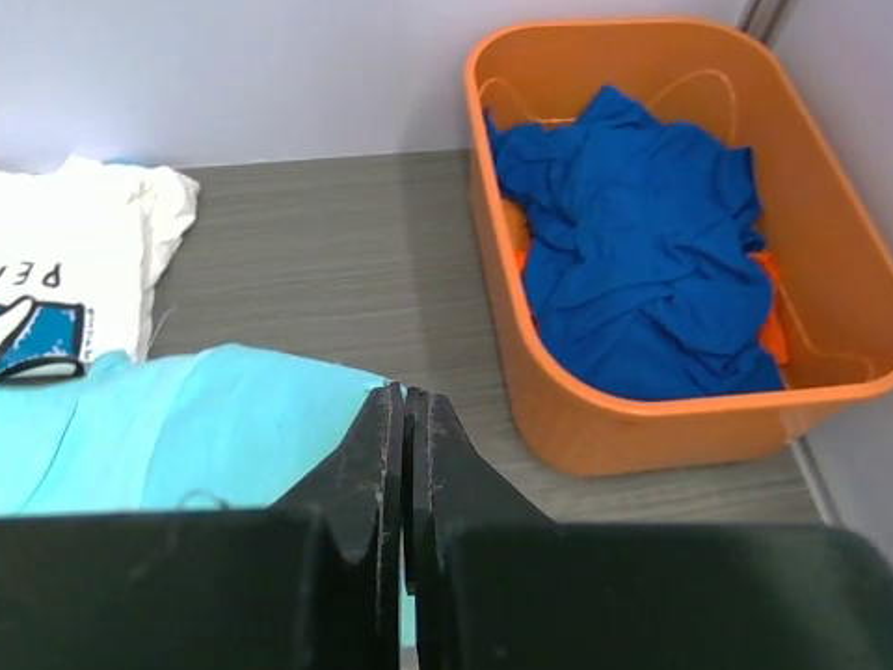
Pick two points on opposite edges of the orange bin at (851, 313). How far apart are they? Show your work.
Real size ≈ 39.0 cm
Edges: (648, 19), (737, 460)
Size in the image = √((737 - 648)² + (460 - 19)²) = 450 px
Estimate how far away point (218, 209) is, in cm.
71.4
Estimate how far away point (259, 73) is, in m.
0.662
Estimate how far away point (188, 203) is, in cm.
70.0
